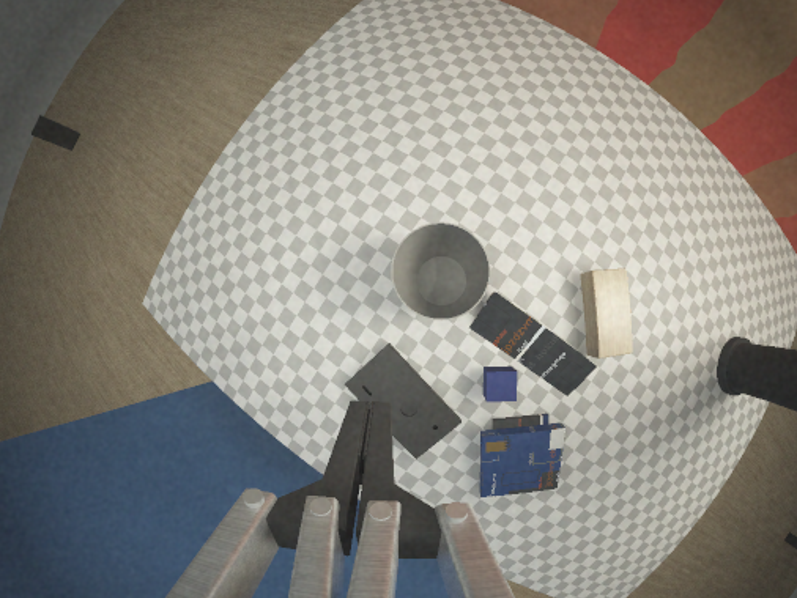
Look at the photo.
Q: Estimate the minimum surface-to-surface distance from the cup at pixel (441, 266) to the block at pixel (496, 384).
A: About 7.2 centimetres.
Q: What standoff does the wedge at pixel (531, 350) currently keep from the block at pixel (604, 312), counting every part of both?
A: About 0.6 centimetres.
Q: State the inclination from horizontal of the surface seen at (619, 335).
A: About 0 deg.
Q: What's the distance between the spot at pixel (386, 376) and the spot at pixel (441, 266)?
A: About 14.2 centimetres.
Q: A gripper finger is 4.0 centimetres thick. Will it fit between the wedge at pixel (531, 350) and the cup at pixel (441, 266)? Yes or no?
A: No.
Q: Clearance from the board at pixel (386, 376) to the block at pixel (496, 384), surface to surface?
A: About 3.9 centimetres.
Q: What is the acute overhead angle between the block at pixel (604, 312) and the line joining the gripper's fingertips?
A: About 83 deg.
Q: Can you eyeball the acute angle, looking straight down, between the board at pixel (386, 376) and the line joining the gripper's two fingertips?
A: About 46 deg.
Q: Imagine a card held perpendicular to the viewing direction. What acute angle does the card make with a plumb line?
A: About 82 deg.
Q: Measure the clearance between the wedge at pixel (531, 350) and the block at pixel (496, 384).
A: About 0.9 centimetres.
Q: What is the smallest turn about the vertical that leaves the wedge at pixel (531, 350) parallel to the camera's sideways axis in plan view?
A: About 34 deg.
